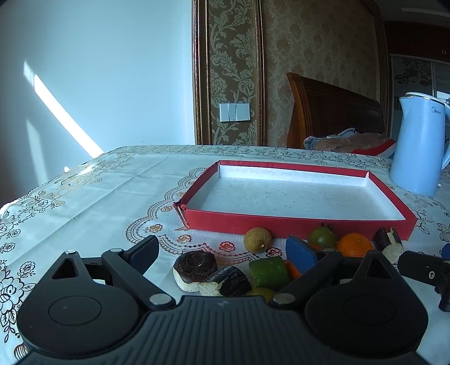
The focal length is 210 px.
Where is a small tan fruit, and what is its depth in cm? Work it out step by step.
Location: (258, 238)
Endpoints: (243, 244), (271, 235)
Span in pixels = sqrt((271 - 243)^2 + (244 - 235)^2) = 29 px
Physical span ≈ 3.1 cm
Distance = focal length * physical span / span in pixels = 210 * 3.1 / 29 = 22.4 cm
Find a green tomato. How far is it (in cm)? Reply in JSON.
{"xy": [322, 237], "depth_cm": 19.7}
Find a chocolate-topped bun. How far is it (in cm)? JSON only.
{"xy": [193, 266], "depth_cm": 17.6}
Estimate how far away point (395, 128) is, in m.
2.479
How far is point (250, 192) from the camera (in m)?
0.356
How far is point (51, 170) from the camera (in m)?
0.709
